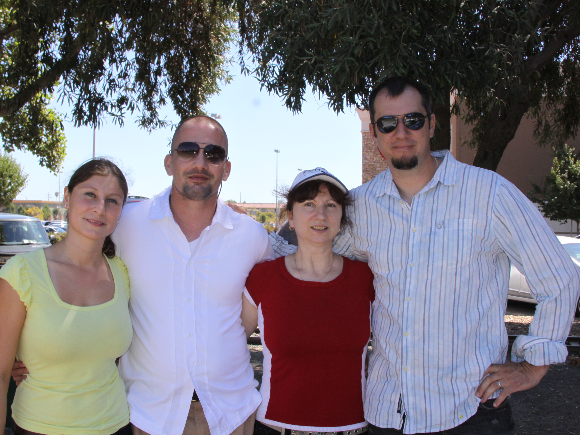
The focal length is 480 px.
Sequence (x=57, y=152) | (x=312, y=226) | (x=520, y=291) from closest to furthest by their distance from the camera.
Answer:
(x=312, y=226) < (x=520, y=291) < (x=57, y=152)

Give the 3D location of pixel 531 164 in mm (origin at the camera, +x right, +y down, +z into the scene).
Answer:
(14749, -3214, 29386)

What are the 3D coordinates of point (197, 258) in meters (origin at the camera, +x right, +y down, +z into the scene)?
(-0.50, 0.22, 2.61)

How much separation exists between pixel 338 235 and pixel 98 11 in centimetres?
537

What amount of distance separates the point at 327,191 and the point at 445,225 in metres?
0.66

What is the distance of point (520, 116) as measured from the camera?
6.58m

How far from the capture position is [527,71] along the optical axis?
5.39 meters

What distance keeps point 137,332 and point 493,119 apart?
19.5ft

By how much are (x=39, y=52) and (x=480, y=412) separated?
7565mm

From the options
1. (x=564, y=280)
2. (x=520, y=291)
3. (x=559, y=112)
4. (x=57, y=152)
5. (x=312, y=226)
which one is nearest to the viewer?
(x=564, y=280)

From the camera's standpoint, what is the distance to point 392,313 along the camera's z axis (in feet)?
7.89

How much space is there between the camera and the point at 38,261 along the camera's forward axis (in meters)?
2.27

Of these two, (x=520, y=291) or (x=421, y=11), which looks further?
(x=520, y=291)

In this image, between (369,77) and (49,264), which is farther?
(369,77)

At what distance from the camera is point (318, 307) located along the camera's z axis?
2473 mm

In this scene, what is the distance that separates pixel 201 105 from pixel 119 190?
21.8 feet

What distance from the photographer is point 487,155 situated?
22.0 ft

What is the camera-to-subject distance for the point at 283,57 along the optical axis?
5176mm

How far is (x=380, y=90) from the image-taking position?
264cm

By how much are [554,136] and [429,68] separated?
6.30 metres

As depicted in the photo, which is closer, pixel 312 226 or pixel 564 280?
pixel 564 280

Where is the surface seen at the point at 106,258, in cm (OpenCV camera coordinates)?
(-100, 22, 260)

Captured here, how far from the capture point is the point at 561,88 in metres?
8.46
